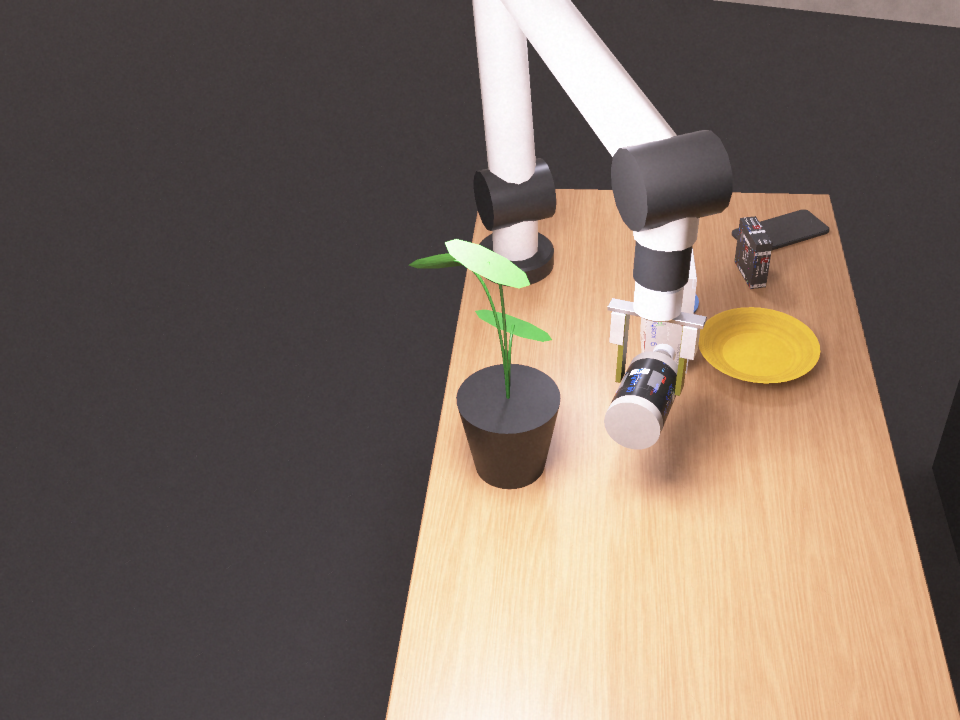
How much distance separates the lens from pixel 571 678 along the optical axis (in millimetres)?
1270

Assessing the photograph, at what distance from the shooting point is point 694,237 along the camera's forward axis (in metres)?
1.298

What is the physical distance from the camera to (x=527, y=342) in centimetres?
172.3

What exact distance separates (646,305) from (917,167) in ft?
7.618

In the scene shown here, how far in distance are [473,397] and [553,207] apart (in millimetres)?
444

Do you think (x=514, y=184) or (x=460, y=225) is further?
(x=460, y=225)

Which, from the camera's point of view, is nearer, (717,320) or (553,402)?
(553,402)

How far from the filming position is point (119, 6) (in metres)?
4.457

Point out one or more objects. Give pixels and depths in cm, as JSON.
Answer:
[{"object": "plate", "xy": [759, 345], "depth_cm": 169.2}, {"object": "box", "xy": [753, 252], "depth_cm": 176.6}]

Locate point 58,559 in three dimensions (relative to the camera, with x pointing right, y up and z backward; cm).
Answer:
(-85.3, -40.4, -231.0)

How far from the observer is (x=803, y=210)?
1.956 metres

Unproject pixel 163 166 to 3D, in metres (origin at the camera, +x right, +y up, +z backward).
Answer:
(-0.970, 0.593, -3.499)

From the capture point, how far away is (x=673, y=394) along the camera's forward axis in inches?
55.81

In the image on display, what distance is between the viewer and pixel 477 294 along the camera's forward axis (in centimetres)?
181.9

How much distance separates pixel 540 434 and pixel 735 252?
0.606m

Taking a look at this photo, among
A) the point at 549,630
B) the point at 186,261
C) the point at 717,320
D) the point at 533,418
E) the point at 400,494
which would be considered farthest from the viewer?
the point at 186,261

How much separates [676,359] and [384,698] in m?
0.853

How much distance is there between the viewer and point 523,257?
1823mm
